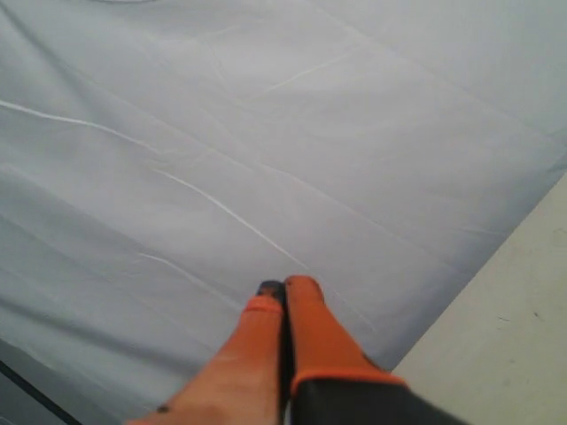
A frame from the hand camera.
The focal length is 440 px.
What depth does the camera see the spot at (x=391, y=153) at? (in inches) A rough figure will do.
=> 22 in
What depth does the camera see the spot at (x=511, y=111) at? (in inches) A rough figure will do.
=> 20 in
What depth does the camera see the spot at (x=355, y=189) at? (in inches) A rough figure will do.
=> 23 in
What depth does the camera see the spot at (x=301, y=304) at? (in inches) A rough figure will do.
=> 4 in
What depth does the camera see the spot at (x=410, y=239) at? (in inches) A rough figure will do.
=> 23 in
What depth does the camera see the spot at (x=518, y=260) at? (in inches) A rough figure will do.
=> 21 in
